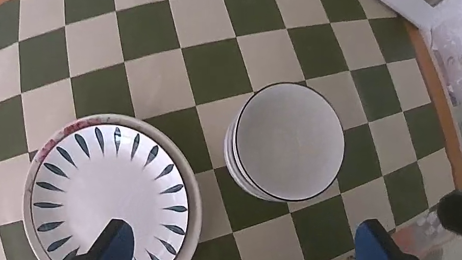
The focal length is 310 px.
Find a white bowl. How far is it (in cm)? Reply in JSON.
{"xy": [284, 144], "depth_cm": 29.9}
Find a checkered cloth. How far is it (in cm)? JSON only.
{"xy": [173, 40], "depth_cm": 39.0}
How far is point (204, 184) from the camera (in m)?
0.37
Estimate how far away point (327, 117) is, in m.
0.31
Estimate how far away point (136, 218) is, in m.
0.32
